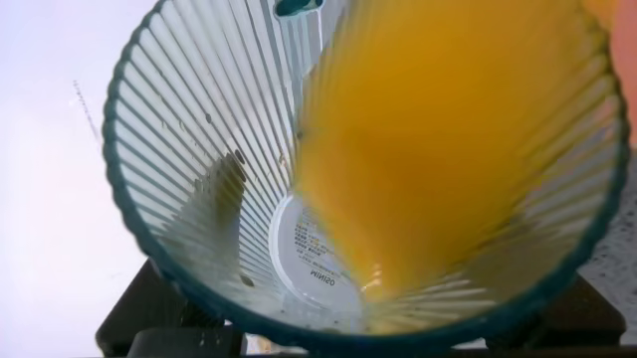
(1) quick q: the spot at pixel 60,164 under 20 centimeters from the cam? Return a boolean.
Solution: false
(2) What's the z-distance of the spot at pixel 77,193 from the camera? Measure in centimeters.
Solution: around 30.2 centimeters
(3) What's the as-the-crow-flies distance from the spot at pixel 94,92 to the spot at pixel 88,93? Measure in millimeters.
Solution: around 7 millimeters
